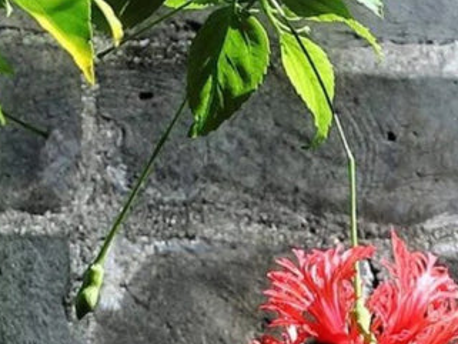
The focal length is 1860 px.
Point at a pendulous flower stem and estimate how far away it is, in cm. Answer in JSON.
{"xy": [97, 264], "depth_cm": 53.7}
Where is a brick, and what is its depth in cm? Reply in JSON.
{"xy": [430, 143], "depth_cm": 62.0}
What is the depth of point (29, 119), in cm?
61.6
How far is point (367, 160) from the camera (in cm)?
61.9
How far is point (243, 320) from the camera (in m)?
0.614
